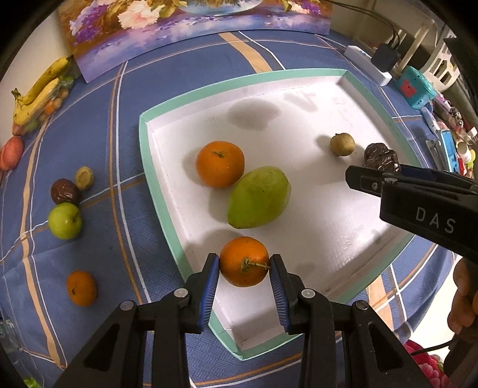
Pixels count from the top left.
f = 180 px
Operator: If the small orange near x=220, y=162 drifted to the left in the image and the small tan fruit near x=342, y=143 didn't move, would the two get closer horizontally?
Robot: No.
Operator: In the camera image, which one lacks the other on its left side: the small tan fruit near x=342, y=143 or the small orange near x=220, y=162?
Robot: The small orange.
